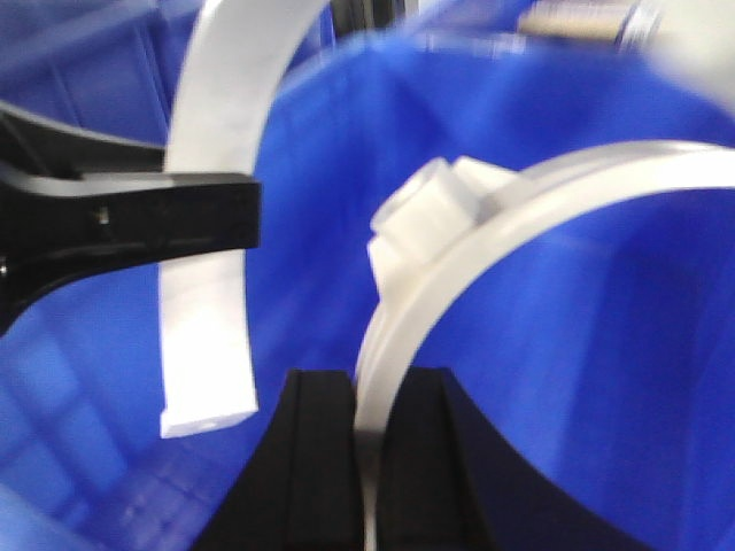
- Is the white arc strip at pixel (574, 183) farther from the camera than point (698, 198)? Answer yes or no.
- No
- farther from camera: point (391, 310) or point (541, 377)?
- Point (541, 377)
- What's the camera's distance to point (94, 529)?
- ~29.4cm
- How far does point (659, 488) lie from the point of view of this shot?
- ~30.7cm
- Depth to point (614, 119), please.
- ~41.7cm
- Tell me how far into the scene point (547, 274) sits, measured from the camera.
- ~44.3cm
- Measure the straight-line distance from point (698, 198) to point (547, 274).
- ~11.9cm
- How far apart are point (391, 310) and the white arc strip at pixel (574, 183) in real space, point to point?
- ~3.9cm
